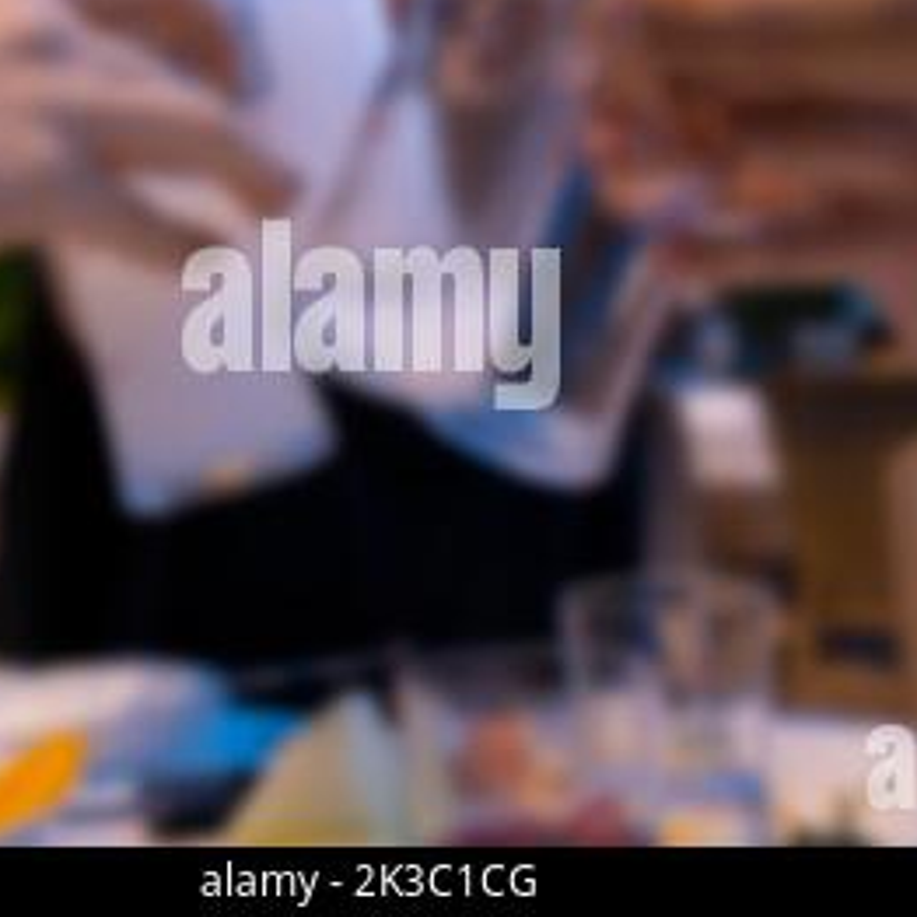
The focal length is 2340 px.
Of the two, pixel (516,120) and the yellow food item @ (26,785), the one nearest the camera is the yellow food item @ (26,785).
The camera sees the water glass @ (677,701) at a depth of 33.7 in.
The z-distance from the camera to pixel (694,5) is 31.2 in.
Judging by eye, pixel (782,120) is 33.8 in from the camera.
Measured from the camera, pixel (96,274) is 50.3 in away.
The actual distance between the yellow food item @ (26,785) and the water glass @ (677,701) is close to 9.3 in.
